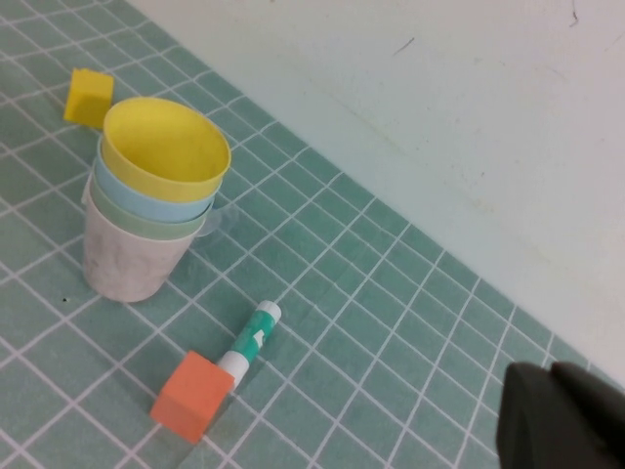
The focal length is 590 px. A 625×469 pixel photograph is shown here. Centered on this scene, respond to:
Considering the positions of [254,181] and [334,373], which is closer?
[334,373]

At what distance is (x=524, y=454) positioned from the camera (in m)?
0.098

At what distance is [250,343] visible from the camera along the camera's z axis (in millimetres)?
428

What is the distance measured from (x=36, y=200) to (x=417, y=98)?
0.362 metres

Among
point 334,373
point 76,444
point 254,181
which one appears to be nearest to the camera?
point 76,444

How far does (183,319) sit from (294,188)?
0.684 feet

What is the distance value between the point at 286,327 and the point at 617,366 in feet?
1.236

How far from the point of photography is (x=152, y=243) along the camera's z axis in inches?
14.69

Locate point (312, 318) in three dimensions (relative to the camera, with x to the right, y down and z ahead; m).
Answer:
(0.007, 0.064, 0.497)

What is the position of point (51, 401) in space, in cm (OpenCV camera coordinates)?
(-15.6, 9.7, 36.6)

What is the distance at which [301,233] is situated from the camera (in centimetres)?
55.8

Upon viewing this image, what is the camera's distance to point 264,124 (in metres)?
0.646

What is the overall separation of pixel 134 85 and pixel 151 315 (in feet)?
0.884

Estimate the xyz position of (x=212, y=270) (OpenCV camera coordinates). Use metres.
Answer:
(-0.075, 0.022, 0.483)

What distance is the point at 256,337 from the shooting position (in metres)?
0.436

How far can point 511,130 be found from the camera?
562mm

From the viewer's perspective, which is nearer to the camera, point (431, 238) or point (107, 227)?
point (107, 227)

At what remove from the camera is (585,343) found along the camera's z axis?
0.630 metres

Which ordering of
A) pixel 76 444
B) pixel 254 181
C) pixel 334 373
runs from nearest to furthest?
pixel 76 444
pixel 334 373
pixel 254 181

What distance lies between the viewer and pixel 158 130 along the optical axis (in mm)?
377

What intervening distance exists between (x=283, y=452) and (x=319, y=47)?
1.319 feet

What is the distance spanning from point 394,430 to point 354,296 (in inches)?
4.90

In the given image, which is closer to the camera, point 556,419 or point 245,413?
point 556,419
